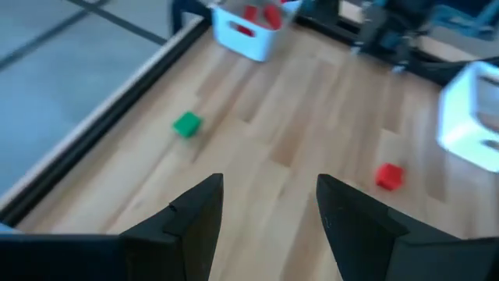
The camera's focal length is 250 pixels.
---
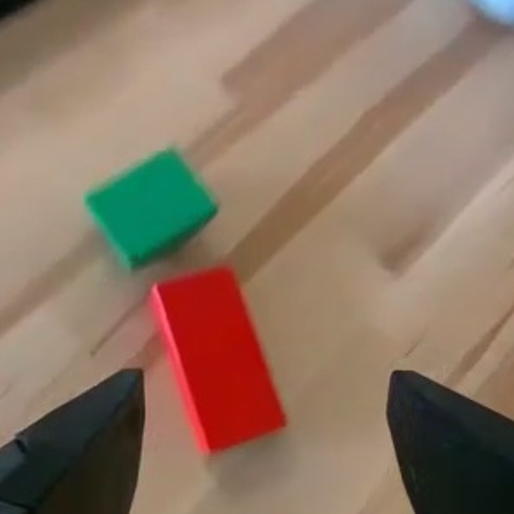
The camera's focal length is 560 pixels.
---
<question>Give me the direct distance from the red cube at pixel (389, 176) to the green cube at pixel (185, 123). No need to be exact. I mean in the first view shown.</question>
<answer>Best guess: 13 inches.</answer>
